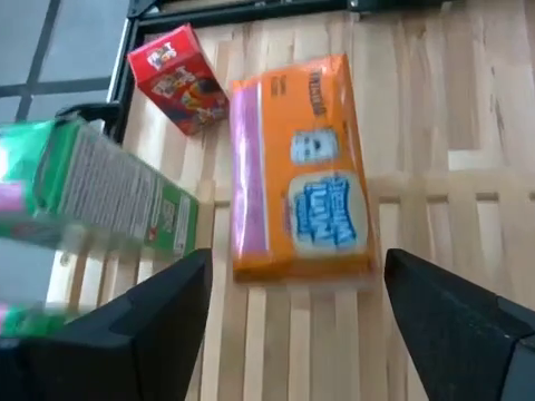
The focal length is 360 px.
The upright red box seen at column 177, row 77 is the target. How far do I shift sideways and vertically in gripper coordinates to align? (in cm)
It's 10.8cm left and 5.1cm up in the gripper's frame.

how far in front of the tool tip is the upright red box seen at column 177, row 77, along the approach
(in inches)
11.7in from the fingertips.

